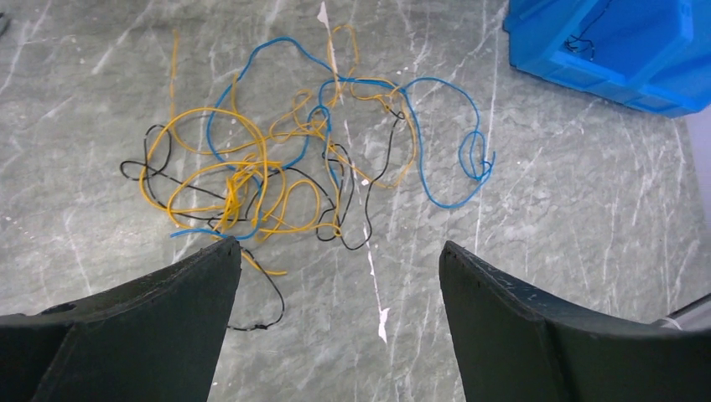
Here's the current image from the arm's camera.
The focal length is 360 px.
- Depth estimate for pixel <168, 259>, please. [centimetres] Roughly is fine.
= 27
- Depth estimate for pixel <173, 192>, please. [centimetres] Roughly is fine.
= 28
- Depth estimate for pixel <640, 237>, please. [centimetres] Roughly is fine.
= 51
